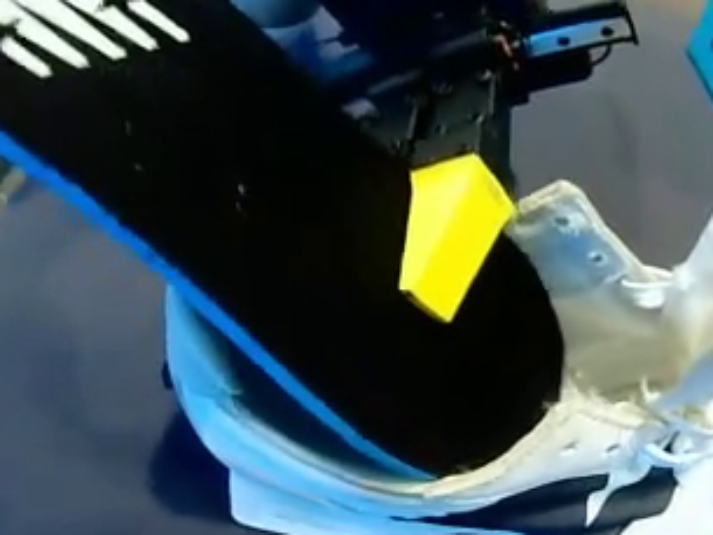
Guess how far the black insole at pixel (206, 181) is from the lens.
3 inches.

Could you estimate how far the spot at (274, 232) is from the camera?
4 inches.

Is the spot at (277, 428) more than 2 inches from where the picture was taken?
Yep.

